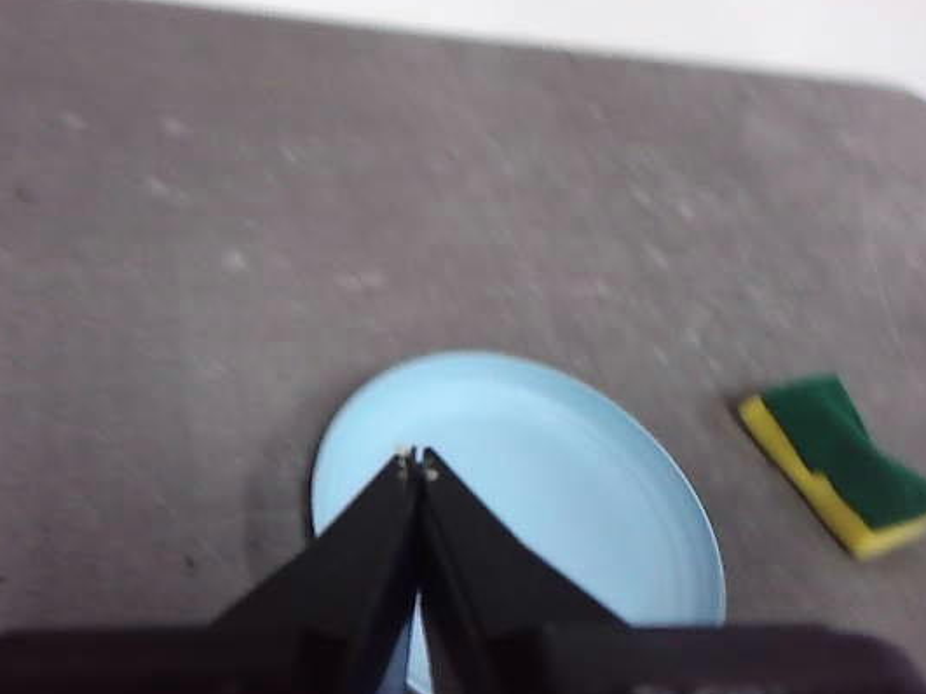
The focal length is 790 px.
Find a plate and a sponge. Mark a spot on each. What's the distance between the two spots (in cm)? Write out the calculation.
Plate: at (558, 499), depth ≈ 41.5 cm
Sponge: at (846, 461), depth ≈ 44.3 cm
Offset across the image ≈ 16.5 cm
Depth offset = 44.3 − 41.5 = 2.8 cm
Total distance = √(offset across the image² + depth offset²) = √(16.5² + 2.8²) = 16.7 cm
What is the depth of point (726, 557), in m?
0.425
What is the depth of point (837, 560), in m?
0.444
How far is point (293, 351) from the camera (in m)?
0.444
